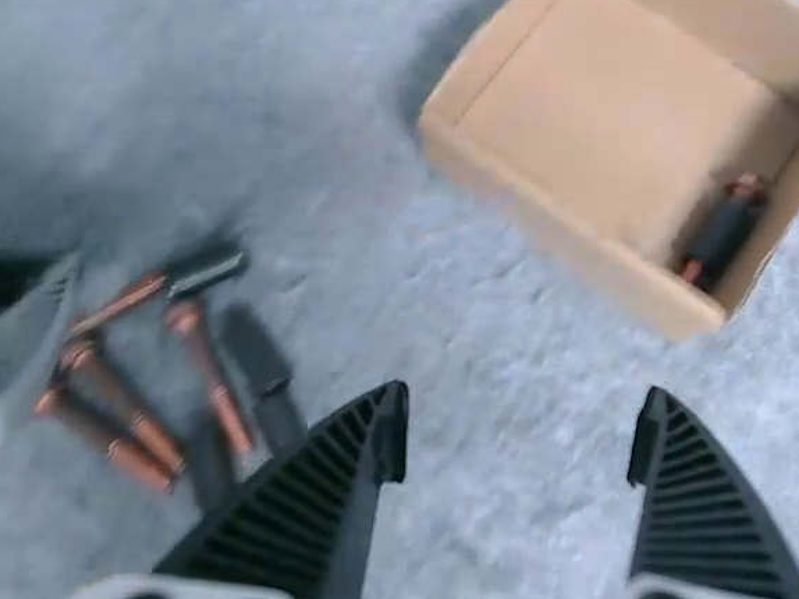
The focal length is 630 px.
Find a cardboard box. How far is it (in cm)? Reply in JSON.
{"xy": [551, 212], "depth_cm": 25.7}
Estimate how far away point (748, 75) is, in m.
0.33
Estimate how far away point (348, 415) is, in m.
0.11
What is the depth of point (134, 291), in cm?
28.2
